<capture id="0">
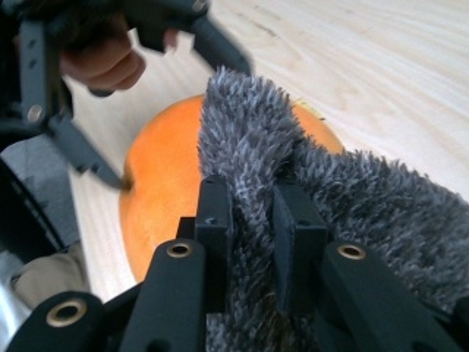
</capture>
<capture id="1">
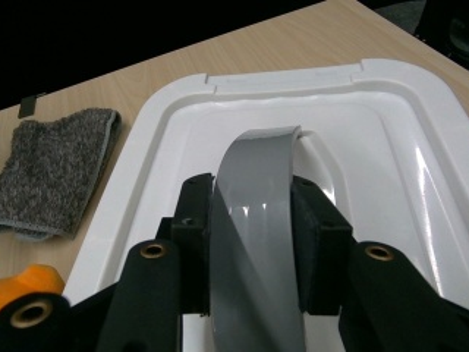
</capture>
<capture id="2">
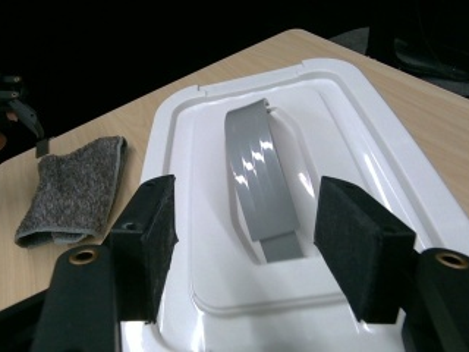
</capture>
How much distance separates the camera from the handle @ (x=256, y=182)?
Roughly 16.6 centimetres
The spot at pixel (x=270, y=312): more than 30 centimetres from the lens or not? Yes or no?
No
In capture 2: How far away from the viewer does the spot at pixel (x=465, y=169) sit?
Roughly 33.3 centimetres
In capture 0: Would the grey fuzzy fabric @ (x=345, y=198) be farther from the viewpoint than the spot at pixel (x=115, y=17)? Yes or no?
No
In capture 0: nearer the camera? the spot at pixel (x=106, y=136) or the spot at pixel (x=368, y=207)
The spot at pixel (x=368, y=207)
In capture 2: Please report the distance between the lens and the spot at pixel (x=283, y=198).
Roughly 15.9 centimetres
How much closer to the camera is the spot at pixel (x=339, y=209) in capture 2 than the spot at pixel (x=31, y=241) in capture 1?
20.9 centimetres
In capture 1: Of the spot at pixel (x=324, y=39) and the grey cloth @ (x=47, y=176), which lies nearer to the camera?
The grey cloth @ (x=47, y=176)
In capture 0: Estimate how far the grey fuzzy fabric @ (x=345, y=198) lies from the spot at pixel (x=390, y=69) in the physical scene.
Roughly 23.8 centimetres
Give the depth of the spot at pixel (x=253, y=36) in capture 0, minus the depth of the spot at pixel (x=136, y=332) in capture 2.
22.8 centimetres
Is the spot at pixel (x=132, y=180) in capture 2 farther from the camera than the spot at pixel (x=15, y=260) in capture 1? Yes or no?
Yes
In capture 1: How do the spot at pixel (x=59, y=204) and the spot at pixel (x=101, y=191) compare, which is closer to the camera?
The spot at pixel (x=59, y=204)
